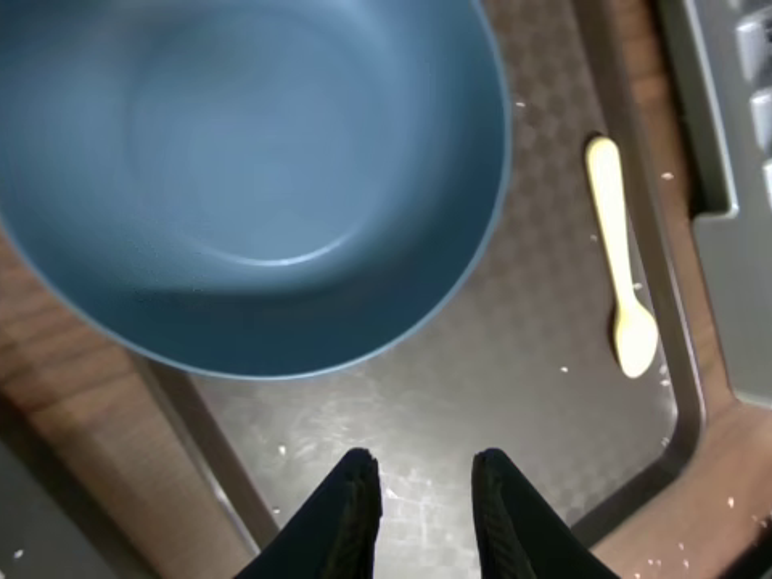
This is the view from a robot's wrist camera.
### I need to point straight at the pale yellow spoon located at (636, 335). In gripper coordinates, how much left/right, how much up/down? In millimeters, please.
Right by 142 millimeters and down by 106 millimeters.

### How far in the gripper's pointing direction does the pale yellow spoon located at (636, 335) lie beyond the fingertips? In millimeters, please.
226 millimeters.

